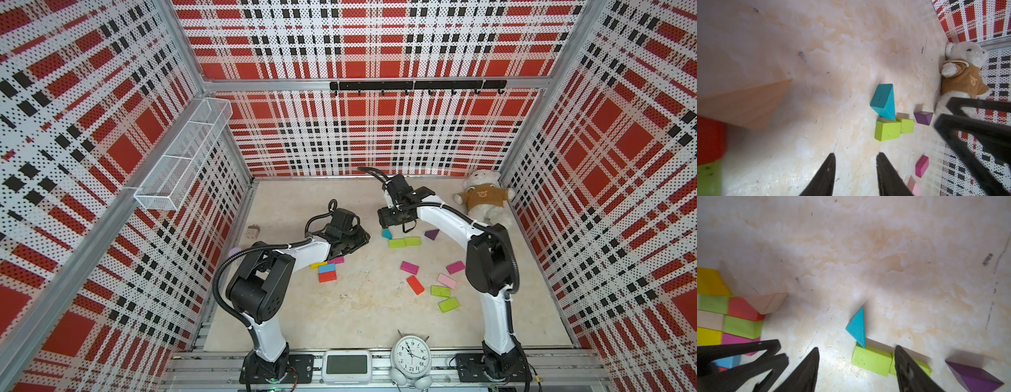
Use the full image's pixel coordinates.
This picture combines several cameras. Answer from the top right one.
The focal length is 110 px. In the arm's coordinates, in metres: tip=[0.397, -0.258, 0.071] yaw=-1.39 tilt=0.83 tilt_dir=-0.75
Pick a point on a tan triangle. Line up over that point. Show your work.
Tan triangle: at (748, 103)
Going straight down, the gripper lands at: (826, 140)
Offset right in the image ≈ -0.068 m
Offset up in the image ≈ 0.047 m
Image right, in the arm's axes = (cos(yaw), sin(yaw)) = (cos(-1.39), sin(-1.39)) = (0.180, -0.984)
Image up, in the arm's axes = (-sin(yaw), cos(yaw)) = (0.984, 0.180)
Move = offset right × image right + offset up × image up = -0.068 × (0.180, -0.984) + 0.047 × (0.984, 0.180) = (0.034, 0.075) m
Goal = tip + move = (0.397, -0.258) + (0.034, 0.075) = (0.431, -0.183) m
Length of the move = √(0.034² + 0.075²) = 0.082 m
Lined up before moving (within 0.02 m)? 0.082 ≥ 0.02, so no
